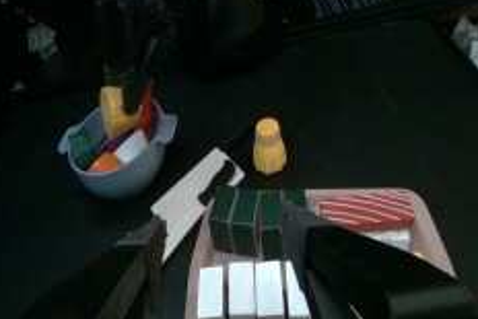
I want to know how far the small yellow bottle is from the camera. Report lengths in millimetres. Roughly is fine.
373

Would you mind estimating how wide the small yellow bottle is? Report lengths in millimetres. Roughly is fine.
36

